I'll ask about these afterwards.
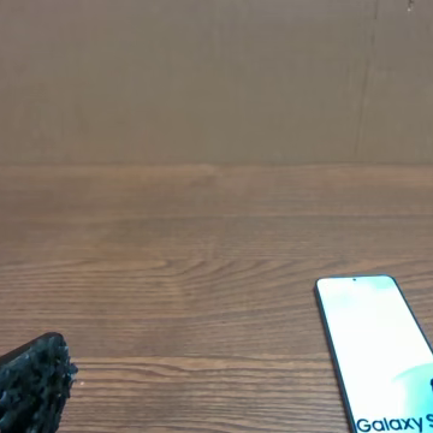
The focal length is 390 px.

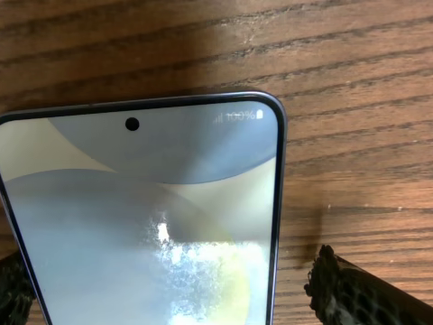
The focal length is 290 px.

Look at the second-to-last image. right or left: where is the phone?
right
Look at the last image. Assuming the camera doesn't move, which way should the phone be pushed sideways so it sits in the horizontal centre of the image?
right
